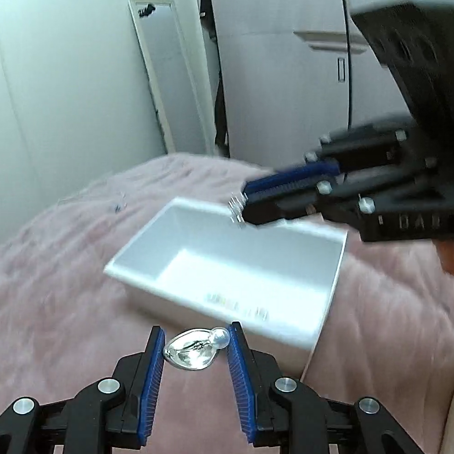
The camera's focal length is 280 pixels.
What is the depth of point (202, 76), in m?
1.67
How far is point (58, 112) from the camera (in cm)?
109.1
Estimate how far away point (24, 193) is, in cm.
109.3
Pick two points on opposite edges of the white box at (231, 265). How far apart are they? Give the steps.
True span ≈ 31.2 cm
Opposite edges: (143, 227), (329, 307)
Apparent span = √((329 − 143)² + (307 − 227)²) = 202 px
